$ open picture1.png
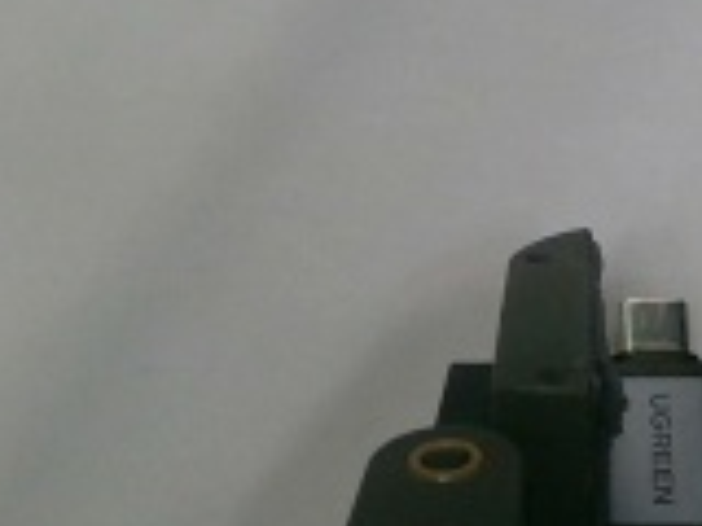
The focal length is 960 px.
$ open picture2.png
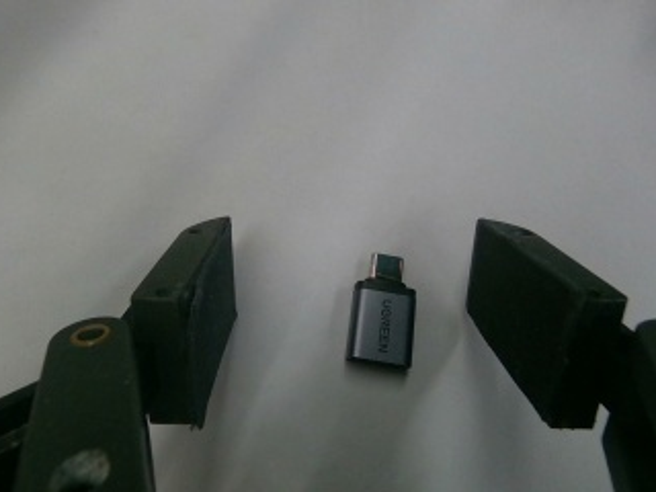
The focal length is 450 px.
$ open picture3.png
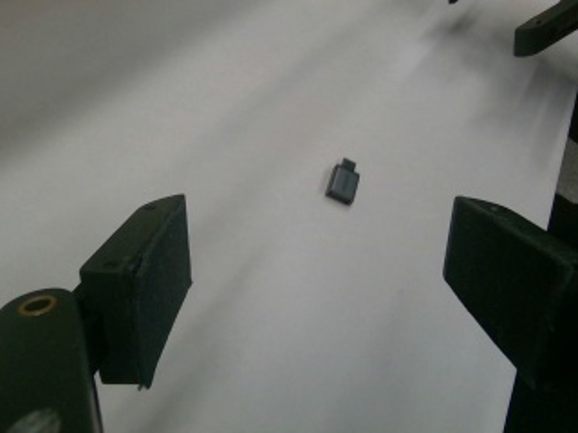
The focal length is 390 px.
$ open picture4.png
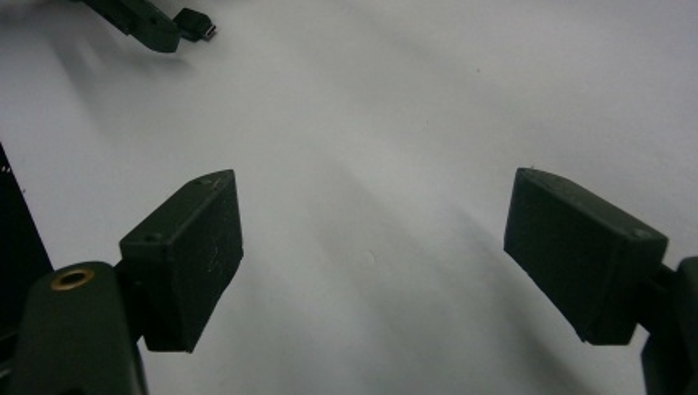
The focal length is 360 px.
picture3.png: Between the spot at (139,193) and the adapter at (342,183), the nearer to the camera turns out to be the spot at (139,193).
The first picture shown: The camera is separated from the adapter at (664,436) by 8.6 cm.
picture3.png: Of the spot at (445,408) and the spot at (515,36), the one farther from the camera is the spot at (515,36).
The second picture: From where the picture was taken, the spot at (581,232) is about 12.6 cm away.
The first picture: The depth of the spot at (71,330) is 12.1 cm.
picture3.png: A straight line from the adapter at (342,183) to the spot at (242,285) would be 7.6 cm long.
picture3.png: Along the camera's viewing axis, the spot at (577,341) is 7.2 cm out.
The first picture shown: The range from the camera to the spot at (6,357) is 12.1 cm.
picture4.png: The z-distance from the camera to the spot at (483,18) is 15.9 cm.
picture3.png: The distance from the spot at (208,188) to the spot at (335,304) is 8.0 cm.
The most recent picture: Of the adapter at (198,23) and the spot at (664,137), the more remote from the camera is the adapter at (198,23).
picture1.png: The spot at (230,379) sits 11.5 cm from the camera.
